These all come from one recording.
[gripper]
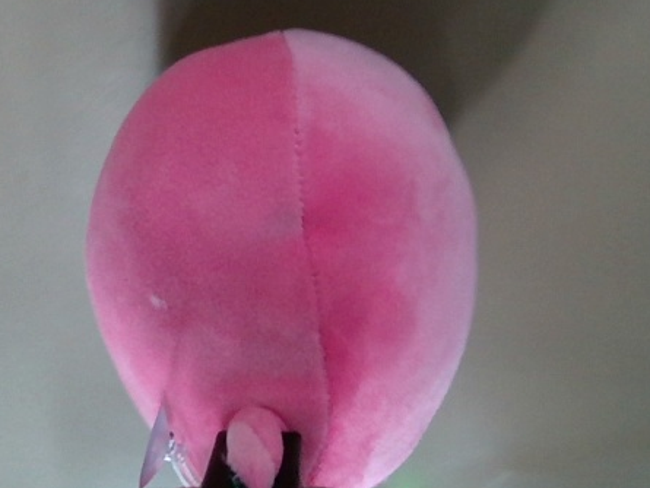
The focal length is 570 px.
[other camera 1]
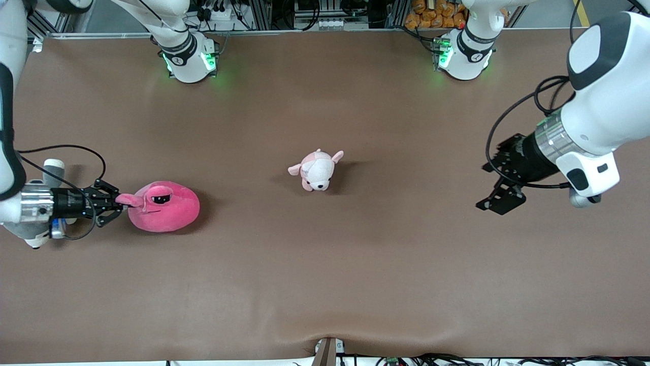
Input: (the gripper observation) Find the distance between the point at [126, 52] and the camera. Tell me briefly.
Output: Its depth is about 24.4 centimetres.
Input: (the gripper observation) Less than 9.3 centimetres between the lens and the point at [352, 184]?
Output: no
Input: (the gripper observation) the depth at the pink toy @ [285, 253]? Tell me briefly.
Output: Around 16.4 centimetres.
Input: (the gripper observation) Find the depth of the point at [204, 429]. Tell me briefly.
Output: It's about 16.5 centimetres away.
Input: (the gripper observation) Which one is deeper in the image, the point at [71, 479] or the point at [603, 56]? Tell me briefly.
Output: The point at [71, 479] is farther.
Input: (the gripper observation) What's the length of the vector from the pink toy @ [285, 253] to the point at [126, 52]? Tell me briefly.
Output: The distance is about 14.0 centimetres.
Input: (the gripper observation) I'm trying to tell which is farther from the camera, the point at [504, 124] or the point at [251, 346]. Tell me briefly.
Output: the point at [504, 124]
